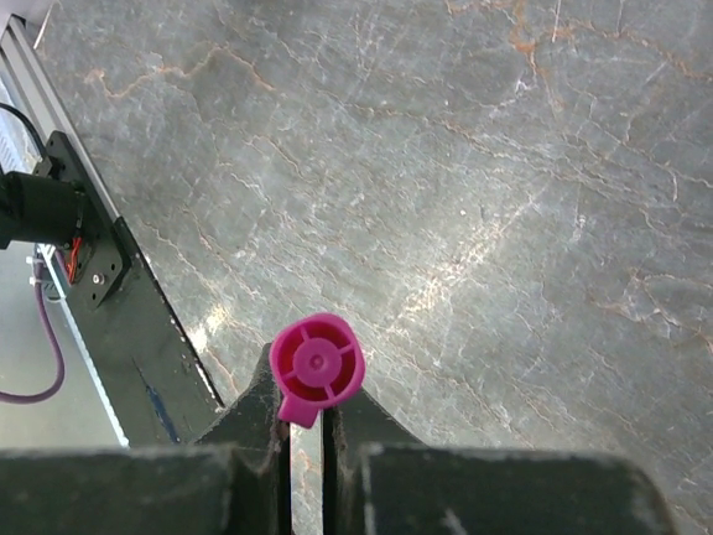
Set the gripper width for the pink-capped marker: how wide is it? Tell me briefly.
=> The pink-capped marker is approximately 1.7 cm in width.
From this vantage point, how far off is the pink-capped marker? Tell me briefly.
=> From the lens, the pink-capped marker is about 9.1 cm away.
